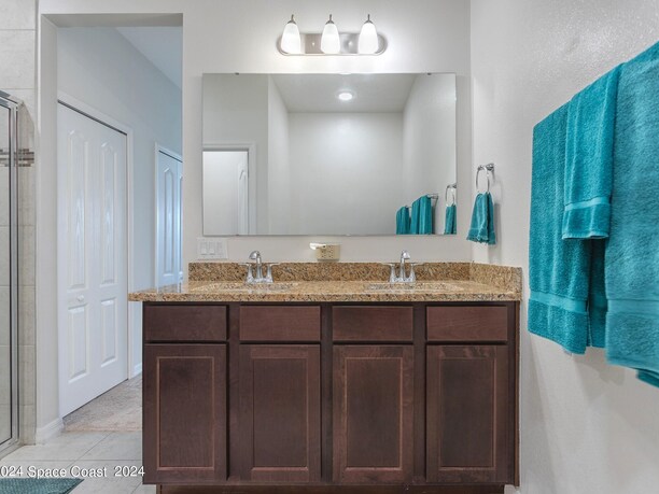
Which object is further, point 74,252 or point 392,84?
point 74,252

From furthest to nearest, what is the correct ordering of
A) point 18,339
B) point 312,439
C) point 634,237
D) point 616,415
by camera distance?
point 18,339 > point 312,439 > point 616,415 > point 634,237

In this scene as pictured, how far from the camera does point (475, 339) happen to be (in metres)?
1.77

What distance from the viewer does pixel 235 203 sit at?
7.71 feet

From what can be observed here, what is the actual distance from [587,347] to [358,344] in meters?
0.79

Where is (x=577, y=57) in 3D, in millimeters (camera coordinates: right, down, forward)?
(732, -559, 1359)

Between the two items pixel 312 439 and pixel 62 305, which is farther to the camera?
pixel 62 305

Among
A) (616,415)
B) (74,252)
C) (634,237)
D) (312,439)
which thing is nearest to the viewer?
(634,237)

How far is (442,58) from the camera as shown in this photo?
2.37 metres

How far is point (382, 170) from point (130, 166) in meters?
2.08

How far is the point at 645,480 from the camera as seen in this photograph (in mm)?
1099

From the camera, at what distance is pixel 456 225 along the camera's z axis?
7.73 ft

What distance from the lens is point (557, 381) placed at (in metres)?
1.51

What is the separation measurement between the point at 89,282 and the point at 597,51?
2.99m

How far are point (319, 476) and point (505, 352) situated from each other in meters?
0.87

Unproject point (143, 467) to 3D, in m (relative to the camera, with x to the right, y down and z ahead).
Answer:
(-0.72, 0.85, 1.77)

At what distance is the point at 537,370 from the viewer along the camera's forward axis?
165 centimetres

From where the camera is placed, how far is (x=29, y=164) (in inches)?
92.9

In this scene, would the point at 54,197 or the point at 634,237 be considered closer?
the point at 634,237

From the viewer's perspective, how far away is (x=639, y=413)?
1.11 meters

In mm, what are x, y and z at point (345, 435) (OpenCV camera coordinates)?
(61, 732, 1780)

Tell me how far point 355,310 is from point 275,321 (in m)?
0.32

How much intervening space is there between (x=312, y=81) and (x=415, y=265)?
1083mm
